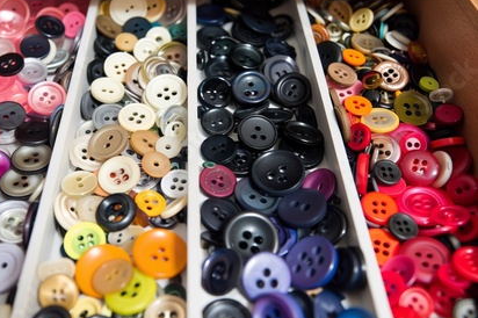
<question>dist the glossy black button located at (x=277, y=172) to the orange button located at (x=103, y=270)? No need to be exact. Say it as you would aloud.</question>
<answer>Ten centimetres</answer>
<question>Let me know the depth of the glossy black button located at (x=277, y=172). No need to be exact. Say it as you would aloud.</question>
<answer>Thirty-four centimetres</answer>
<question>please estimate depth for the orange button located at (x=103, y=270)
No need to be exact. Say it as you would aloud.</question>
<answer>Thirty-one centimetres</answer>
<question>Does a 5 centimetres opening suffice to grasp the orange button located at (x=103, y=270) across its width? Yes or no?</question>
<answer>Yes</answer>
